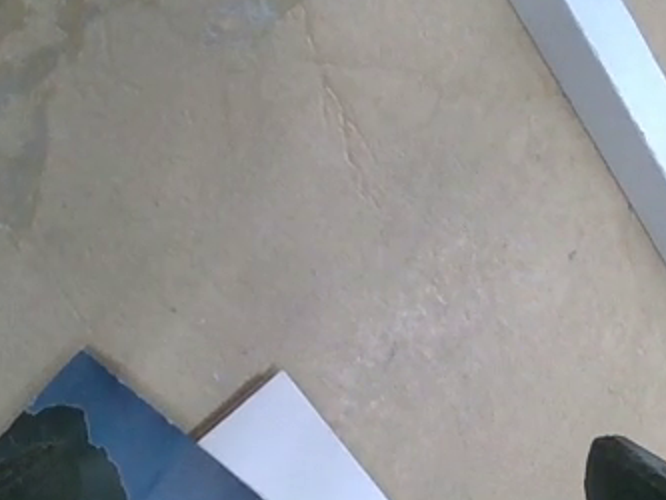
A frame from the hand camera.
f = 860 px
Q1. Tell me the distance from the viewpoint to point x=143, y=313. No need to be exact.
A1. 242 millimetres

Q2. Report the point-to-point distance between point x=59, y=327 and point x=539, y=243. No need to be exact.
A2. 152 millimetres

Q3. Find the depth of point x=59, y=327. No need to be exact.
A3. 235 millimetres

